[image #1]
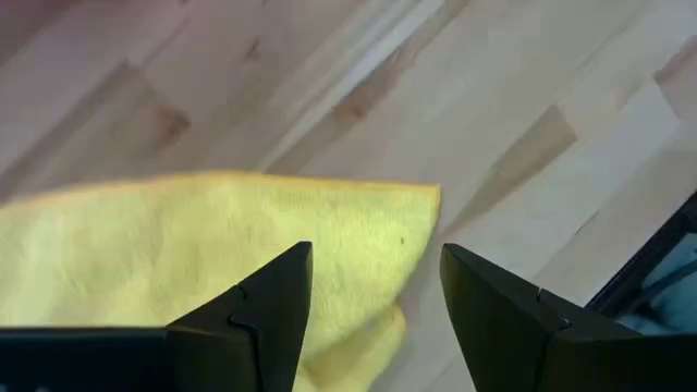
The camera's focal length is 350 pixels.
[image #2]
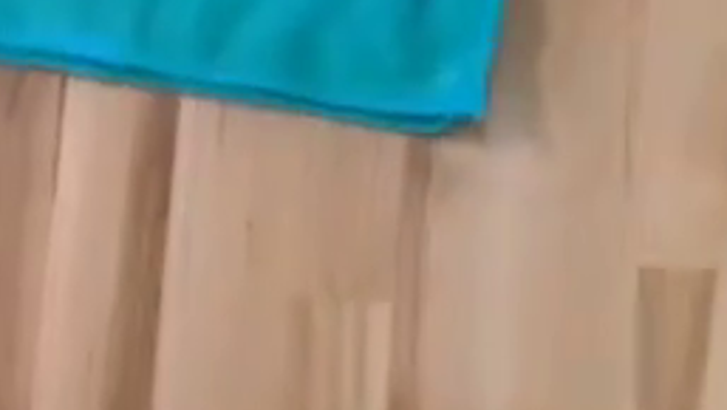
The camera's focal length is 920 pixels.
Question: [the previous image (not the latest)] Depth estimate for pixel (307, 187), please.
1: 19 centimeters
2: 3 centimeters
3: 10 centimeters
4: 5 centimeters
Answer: 1: 19 centimeters

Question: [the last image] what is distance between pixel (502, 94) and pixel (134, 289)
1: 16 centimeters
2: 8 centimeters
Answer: 1: 16 centimeters

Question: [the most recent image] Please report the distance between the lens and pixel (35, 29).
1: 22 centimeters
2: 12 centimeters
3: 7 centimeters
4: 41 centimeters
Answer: 4: 41 centimeters

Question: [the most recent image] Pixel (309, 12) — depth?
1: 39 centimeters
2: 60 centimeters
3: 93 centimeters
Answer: 1: 39 centimeters

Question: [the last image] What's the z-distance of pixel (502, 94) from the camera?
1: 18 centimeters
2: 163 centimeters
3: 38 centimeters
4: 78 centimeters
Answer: 3: 38 centimeters

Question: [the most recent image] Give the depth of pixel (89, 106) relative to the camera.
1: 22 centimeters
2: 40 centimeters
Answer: 2: 40 centimeters

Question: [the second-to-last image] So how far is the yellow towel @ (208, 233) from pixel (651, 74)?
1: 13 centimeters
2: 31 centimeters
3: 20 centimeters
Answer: 2: 31 centimeters

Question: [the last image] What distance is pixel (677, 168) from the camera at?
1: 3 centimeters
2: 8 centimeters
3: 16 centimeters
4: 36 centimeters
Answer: 4: 36 centimeters

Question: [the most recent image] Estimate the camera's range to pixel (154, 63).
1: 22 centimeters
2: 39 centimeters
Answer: 2: 39 centimeters

